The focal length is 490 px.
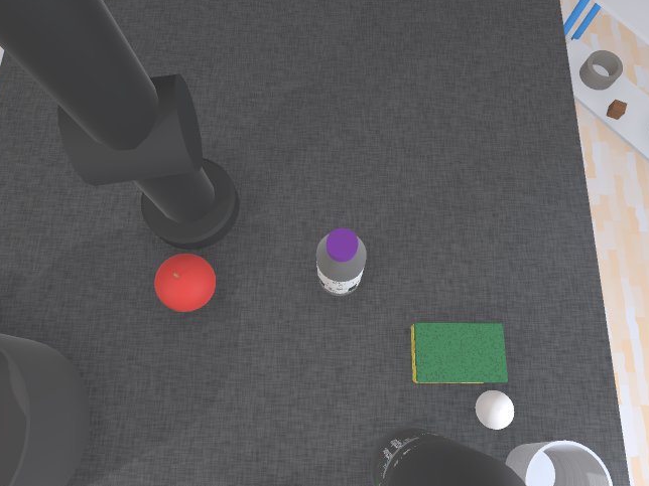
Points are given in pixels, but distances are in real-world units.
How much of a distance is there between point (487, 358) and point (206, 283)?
1.037ft

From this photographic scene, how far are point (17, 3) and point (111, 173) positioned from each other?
178 mm

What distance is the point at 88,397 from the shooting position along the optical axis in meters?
0.544

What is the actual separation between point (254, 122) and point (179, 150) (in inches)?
10.15

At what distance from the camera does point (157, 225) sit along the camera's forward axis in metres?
0.564

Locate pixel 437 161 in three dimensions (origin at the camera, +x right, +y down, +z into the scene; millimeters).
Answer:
(147, -106, 621)

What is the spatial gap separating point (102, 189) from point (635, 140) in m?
1.401

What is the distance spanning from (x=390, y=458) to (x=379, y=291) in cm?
20.4

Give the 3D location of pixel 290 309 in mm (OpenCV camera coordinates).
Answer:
(-39, 77, 569)

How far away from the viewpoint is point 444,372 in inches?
20.42

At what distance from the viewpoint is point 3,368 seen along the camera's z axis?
0.551 m

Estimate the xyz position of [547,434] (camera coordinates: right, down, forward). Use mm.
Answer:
(246, 211, 525)

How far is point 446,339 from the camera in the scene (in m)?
0.529

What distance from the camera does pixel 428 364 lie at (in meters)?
0.521

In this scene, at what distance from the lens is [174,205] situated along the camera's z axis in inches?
20.12

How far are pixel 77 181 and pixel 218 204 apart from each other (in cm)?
19.3

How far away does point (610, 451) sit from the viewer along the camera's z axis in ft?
1.704

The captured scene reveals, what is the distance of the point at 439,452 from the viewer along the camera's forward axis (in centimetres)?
32.3
